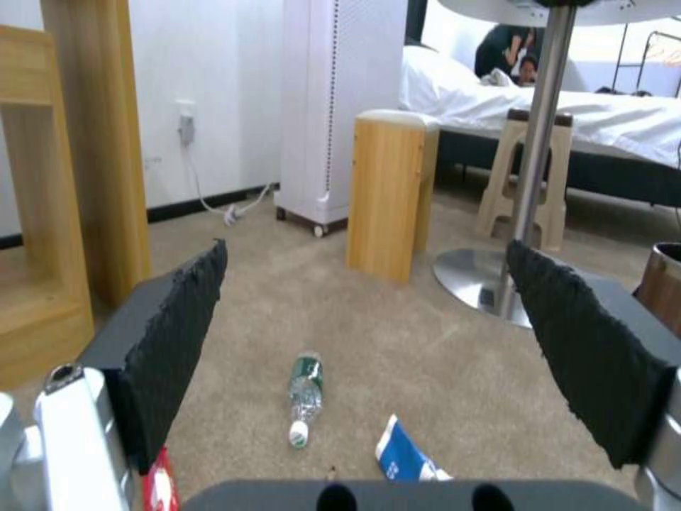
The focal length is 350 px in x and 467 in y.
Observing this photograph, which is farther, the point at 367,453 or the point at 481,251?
the point at 481,251

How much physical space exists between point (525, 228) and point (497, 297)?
21.3cm

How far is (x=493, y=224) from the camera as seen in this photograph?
1731 millimetres

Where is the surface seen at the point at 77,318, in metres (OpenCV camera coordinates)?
(-0.566, 0.108, 0.741)

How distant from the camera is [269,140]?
1.974 m

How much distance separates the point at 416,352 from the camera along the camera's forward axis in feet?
2.950

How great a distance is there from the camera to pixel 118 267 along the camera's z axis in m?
0.834

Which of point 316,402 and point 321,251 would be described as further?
point 321,251

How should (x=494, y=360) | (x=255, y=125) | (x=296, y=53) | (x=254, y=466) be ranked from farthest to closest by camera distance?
(x=255, y=125) → (x=296, y=53) → (x=494, y=360) → (x=254, y=466)

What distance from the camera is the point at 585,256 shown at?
159.6cm

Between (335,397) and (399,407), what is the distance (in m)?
0.136

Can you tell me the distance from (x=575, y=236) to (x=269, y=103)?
5.699 ft

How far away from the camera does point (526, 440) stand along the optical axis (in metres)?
0.684

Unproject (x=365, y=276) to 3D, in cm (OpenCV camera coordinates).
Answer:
(8.7, 6.6, 124.4)

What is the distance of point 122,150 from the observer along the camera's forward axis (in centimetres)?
72.1

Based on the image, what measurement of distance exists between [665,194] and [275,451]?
2157 mm

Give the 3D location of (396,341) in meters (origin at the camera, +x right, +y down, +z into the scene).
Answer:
(0.147, 0.180, 0.928)

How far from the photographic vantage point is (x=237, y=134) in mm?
1795

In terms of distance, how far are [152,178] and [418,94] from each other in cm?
174.6

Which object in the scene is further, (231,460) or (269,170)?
(269,170)

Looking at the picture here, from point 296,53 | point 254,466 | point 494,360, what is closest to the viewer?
point 254,466

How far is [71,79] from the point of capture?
0.815 metres

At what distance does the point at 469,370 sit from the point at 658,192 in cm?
167.0
